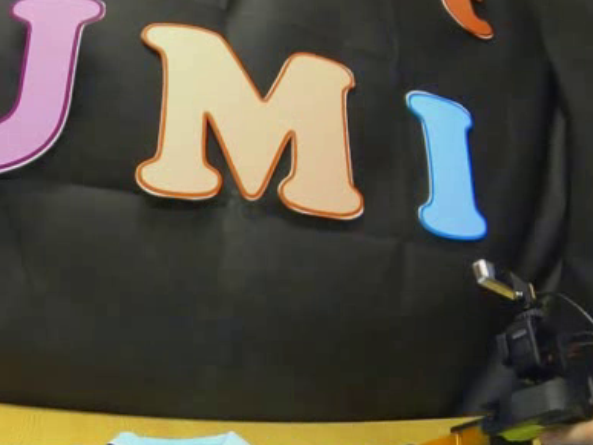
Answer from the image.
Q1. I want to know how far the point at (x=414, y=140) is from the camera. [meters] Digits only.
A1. 0.755

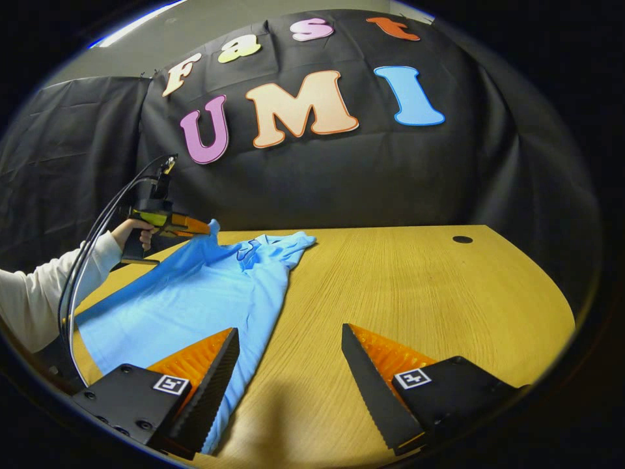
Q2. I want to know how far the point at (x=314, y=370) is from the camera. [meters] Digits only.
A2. 0.159

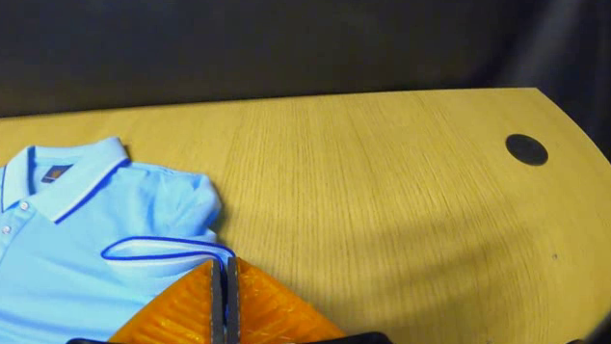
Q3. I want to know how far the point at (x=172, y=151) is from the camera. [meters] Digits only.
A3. 0.292

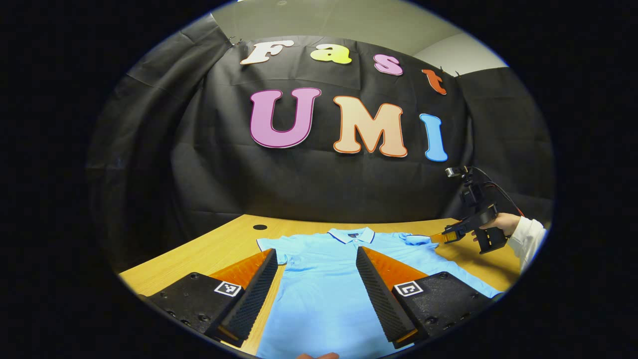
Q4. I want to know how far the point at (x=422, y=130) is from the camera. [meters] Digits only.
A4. 0.577

